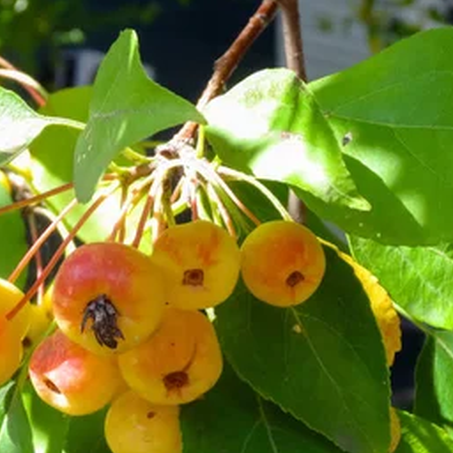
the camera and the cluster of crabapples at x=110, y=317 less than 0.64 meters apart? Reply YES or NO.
YES.
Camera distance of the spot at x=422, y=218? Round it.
Approx. 36 centimeters.
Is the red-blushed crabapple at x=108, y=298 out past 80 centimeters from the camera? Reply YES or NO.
NO.
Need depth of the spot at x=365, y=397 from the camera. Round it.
Approx. 37 centimeters.
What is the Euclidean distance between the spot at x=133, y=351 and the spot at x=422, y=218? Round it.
Approx. 6 centimeters.
